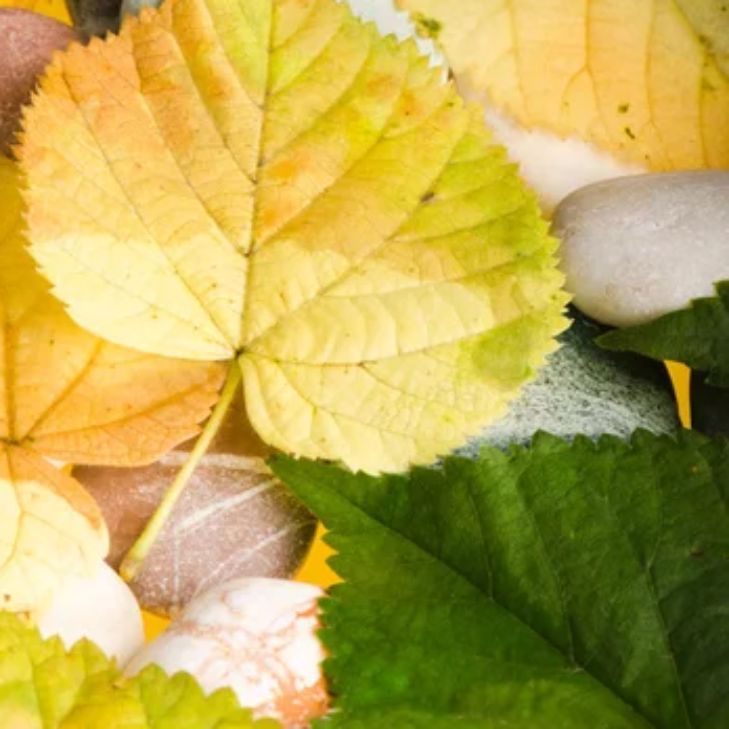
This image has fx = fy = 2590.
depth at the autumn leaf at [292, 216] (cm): 32.7
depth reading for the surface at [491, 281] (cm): 32.6
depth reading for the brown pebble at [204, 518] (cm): 33.6
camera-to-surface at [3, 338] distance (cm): 32.5
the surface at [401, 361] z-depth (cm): 32.4
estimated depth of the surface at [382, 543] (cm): 31.1
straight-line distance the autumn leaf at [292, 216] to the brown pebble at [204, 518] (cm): 4.2
